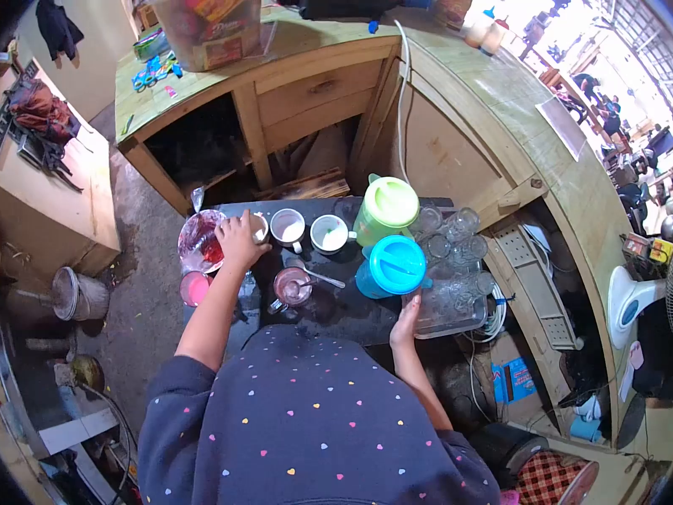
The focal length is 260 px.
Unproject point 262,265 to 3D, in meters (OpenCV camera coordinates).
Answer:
(-0.211, 0.037, 0.717)

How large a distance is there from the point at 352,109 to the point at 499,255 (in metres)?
0.715

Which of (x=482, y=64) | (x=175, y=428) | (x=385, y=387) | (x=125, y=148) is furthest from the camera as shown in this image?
(x=482, y=64)

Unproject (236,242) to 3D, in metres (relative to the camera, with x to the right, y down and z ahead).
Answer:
(-0.202, -0.020, 0.498)

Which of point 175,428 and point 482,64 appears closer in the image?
point 175,428

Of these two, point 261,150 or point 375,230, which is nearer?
point 375,230

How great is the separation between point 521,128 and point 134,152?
0.917 m

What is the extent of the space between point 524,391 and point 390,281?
1.269 metres

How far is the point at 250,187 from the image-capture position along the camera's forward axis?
2.957 ft

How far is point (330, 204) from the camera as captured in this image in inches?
27.33

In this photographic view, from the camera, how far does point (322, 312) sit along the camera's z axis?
629mm

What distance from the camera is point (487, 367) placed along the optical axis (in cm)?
109.4

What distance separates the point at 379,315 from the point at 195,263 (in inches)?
18.31

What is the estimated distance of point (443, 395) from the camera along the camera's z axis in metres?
1.329

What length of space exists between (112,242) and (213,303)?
140.2cm

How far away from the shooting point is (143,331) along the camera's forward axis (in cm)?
112.1

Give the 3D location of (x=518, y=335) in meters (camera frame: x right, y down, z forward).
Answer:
(0.959, 0.439, 1.071)

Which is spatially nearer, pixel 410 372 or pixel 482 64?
pixel 410 372

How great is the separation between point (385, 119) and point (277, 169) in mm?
437

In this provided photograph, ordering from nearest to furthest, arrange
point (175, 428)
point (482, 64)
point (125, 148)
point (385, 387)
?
point (175, 428) < point (385, 387) < point (125, 148) < point (482, 64)

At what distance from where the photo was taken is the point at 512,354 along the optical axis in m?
1.055

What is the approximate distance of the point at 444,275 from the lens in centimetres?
67.4

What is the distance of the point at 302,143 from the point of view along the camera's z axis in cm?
91.1
